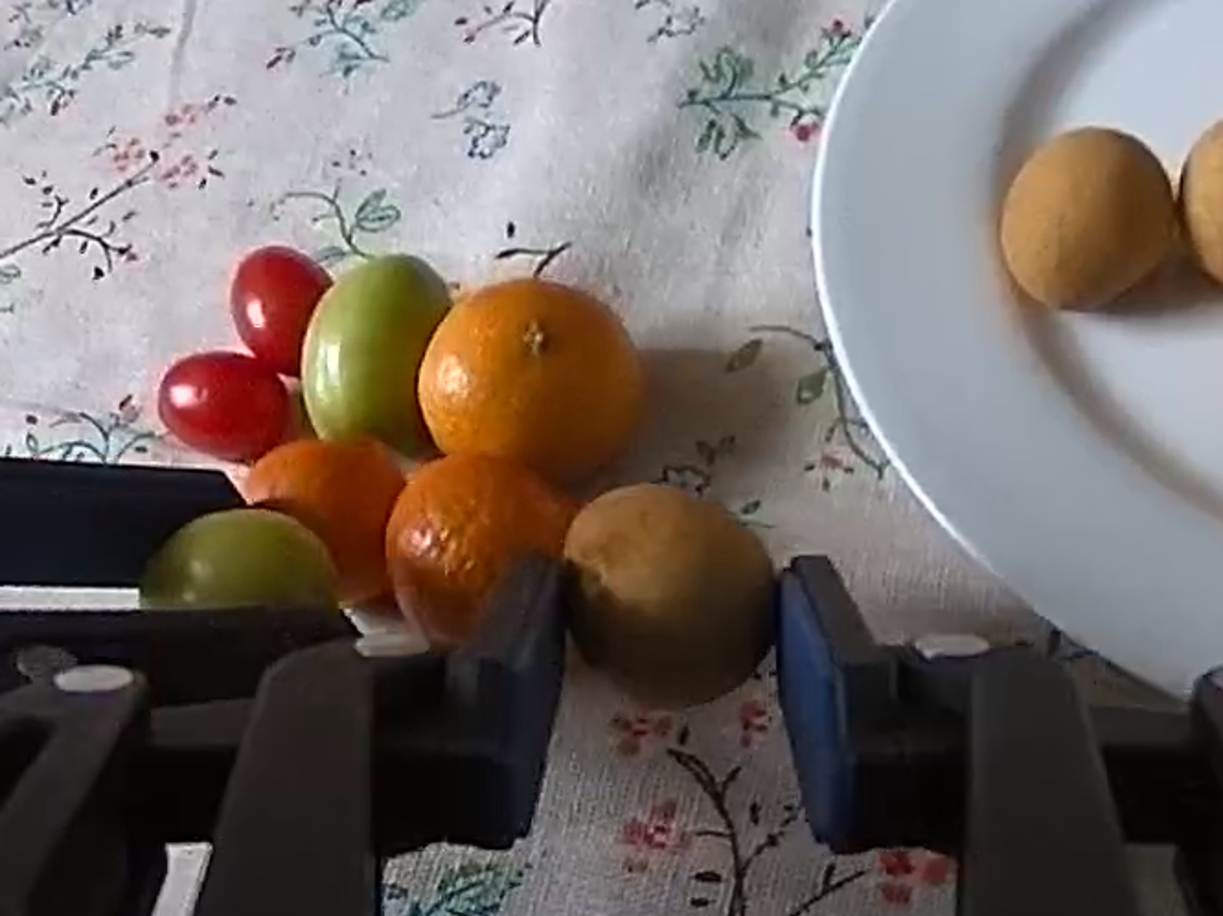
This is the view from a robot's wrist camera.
Q1. Is the brown fruit near x=1095, y=217's pixel x-coordinate greater than half the image width?
A1. yes

Q2. Would the brown fruit near x=1095, y=217 be cut away before the middle if you cropped the photo bit by bit from its right side?
A2. yes

